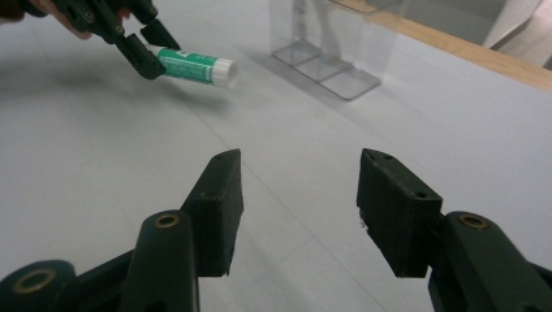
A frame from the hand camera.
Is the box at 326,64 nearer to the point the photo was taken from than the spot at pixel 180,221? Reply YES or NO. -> NO
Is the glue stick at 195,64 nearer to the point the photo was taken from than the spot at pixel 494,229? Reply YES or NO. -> NO
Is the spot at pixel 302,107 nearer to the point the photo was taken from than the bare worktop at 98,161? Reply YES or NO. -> NO
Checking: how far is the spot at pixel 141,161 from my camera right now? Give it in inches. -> around 9.1 inches
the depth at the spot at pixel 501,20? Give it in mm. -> around 1370 millimetres
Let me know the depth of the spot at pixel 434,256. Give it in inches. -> around 2.8 inches
